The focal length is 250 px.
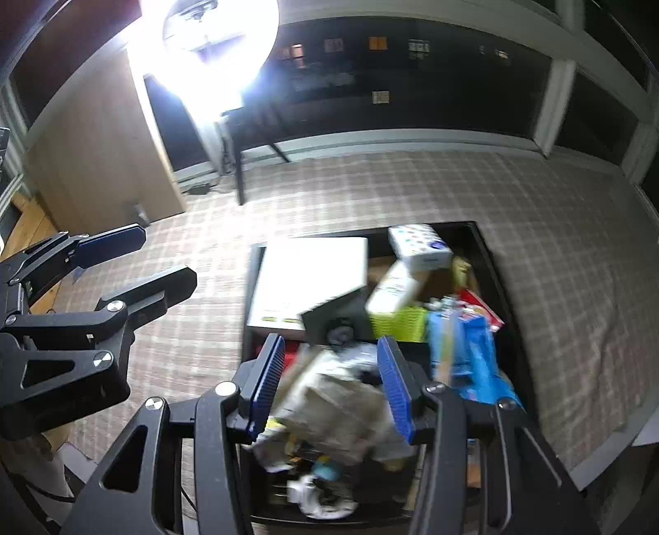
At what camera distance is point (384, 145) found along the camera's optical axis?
0.51 meters

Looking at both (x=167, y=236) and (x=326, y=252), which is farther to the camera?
(x=167, y=236)

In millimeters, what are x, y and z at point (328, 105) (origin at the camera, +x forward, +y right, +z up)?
(468, -3, 369)

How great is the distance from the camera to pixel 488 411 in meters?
0.06

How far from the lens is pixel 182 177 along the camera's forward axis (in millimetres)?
547

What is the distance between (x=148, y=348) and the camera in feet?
1.05

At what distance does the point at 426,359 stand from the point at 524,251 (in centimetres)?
28.4

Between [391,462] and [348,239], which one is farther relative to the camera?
[348,239]

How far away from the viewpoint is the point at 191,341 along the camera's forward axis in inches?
12.59

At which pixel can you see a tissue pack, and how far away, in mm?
(420,247), 265 mm

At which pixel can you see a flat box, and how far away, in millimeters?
[313,270], 281 millimeters

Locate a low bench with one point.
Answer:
(482, 249)

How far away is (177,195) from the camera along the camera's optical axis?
1.478ft

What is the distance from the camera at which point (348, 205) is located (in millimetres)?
420

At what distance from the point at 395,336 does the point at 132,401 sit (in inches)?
15.83

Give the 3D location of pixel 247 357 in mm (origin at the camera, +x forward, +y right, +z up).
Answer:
(255, -90, -90)

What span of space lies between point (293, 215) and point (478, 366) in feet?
1.17

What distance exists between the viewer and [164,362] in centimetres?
30.6

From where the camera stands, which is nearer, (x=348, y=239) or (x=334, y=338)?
(x=334, y=338)

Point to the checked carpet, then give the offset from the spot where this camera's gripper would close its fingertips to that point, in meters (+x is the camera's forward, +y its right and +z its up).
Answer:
(330,198), offset (0.305, -0.002, 0.170)

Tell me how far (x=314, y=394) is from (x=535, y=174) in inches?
25.77
